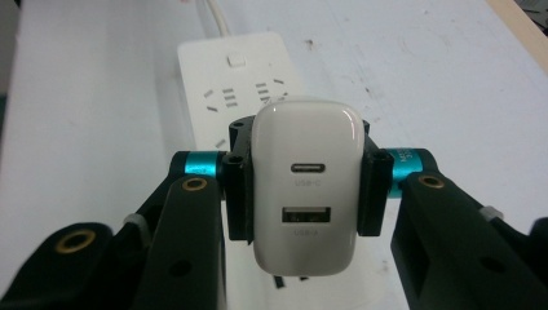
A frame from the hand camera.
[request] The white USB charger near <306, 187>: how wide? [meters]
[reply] 0.033 m.
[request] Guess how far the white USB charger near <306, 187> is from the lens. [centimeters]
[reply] 8.8 cm.
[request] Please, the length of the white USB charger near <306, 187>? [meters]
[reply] 0.058 m.
